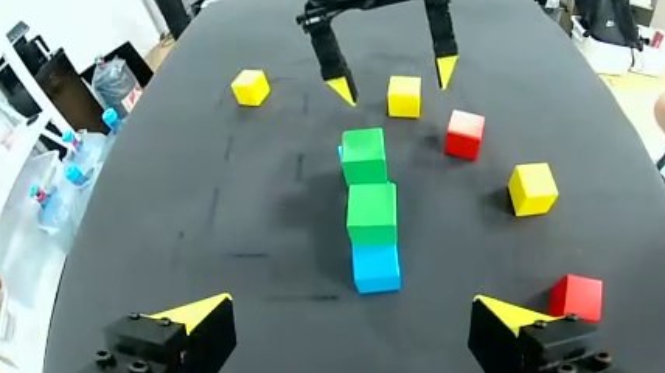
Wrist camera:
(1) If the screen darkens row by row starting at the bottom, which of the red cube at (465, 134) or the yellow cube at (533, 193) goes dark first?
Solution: the yellow cube
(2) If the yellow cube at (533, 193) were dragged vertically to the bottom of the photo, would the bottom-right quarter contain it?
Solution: yes
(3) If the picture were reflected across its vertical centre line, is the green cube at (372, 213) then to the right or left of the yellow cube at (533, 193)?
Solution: right
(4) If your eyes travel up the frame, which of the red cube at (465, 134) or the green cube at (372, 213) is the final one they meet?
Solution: the red cube
